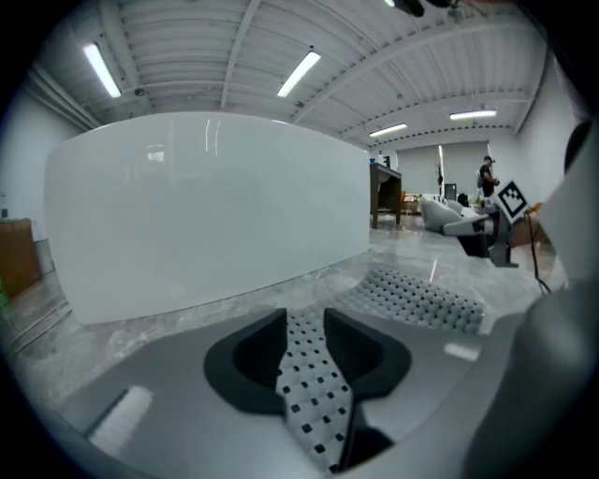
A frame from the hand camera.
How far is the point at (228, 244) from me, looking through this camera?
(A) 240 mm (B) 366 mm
B
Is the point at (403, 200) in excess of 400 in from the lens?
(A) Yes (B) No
B
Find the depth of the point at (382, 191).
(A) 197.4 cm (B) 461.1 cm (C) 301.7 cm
A
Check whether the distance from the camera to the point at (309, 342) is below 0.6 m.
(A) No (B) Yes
B
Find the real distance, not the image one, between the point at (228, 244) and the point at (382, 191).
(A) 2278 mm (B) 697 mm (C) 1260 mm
A
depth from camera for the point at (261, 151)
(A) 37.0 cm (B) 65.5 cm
A
